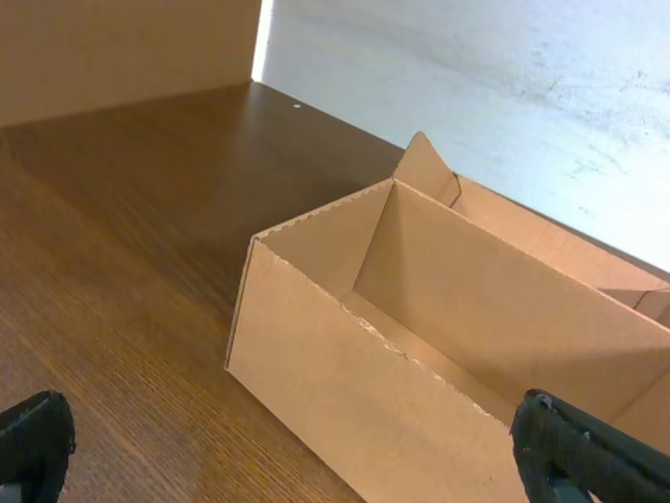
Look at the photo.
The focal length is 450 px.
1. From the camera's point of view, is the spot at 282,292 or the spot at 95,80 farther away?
The spot at 95,80
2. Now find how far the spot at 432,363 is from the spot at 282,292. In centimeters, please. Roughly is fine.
15 centimetres
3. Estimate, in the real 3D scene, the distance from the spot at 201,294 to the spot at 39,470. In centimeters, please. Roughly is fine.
24 centimetres
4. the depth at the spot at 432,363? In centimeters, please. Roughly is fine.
32 centimetres
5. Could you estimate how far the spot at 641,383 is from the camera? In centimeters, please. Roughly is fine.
26 centimetres
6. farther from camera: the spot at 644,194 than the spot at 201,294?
Yes
